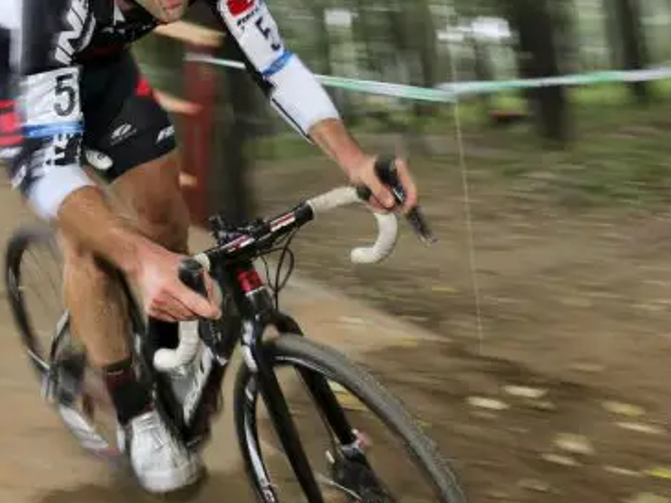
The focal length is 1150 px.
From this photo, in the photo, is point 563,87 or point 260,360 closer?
point 260,360

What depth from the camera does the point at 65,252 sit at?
12.1ft

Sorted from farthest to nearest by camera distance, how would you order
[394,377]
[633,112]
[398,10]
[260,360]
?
[398,10], [633,112], [394,377], [260,360]

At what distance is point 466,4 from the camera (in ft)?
81.6

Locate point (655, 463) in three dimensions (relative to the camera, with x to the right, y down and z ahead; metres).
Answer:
(1.19, 0.79, 4.39)

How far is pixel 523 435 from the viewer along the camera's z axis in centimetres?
457

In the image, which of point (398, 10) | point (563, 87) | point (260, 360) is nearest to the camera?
point (260, 360)

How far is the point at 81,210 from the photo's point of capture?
2965 millimetres

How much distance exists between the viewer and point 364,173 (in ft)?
9.86

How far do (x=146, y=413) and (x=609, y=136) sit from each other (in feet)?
38.2

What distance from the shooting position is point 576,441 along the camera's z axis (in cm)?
455

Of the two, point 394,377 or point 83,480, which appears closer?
point 83,480

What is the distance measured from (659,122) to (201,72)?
34.9 feet

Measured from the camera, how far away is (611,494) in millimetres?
4142

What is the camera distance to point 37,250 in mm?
4515

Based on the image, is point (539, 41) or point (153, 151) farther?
point (539, 41)

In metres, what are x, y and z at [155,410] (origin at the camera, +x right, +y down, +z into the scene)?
(-0.57, 0.50, 3.61)

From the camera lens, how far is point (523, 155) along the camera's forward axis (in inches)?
522

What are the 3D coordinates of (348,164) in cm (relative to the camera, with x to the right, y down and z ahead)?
(4, -24, 319)

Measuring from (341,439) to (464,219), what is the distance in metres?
7.00

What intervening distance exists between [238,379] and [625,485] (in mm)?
1661

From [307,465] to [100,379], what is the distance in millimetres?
1004

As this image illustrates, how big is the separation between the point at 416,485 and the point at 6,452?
1.88 meters
